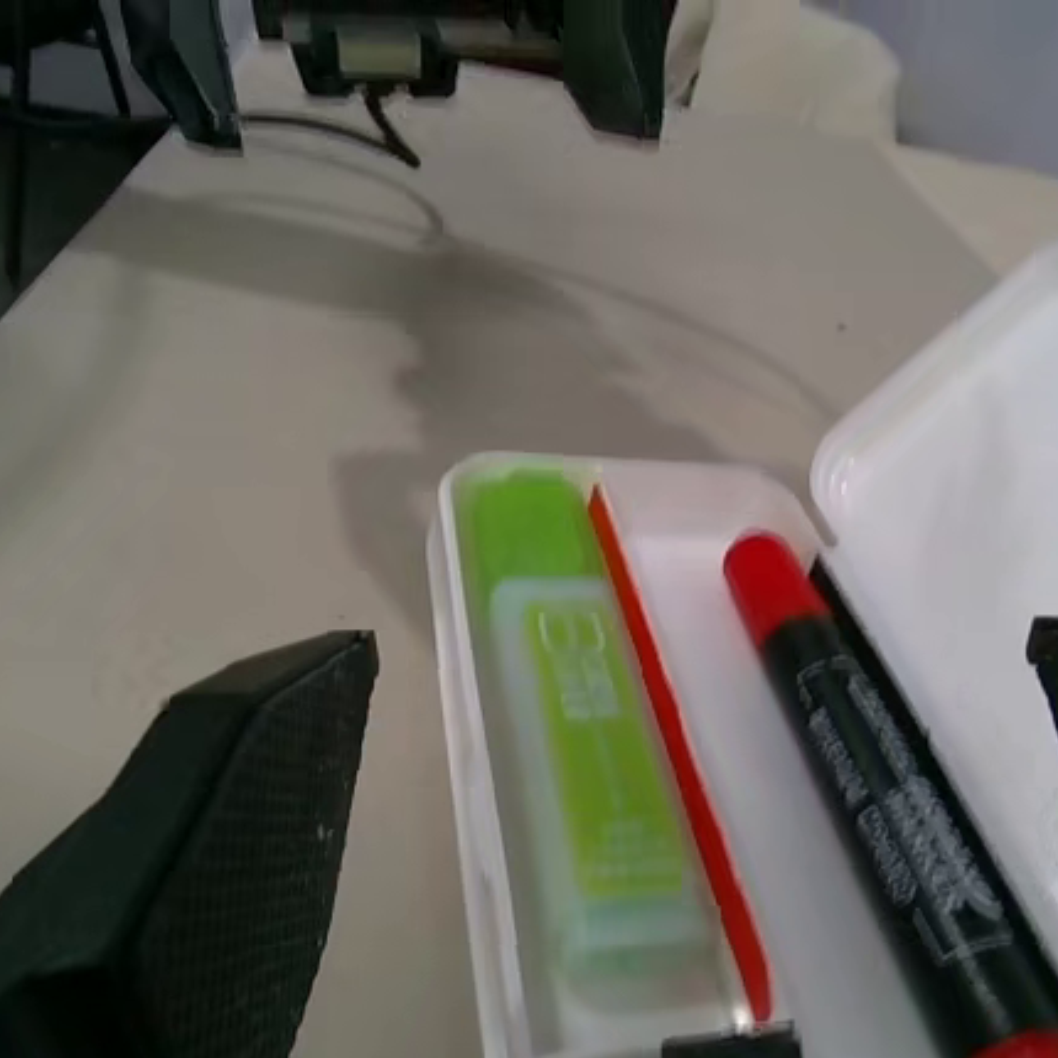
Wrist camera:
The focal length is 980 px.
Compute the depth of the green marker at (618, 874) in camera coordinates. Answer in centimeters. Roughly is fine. The green marker at (618, 874) sits about 15 centimeters away.
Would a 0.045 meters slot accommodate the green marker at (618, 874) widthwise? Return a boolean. true
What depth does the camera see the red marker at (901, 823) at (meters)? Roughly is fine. The red marker at (901, 823) sits about 0.17 meters away.
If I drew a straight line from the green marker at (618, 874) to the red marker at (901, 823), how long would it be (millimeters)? 51 millimeters or so.
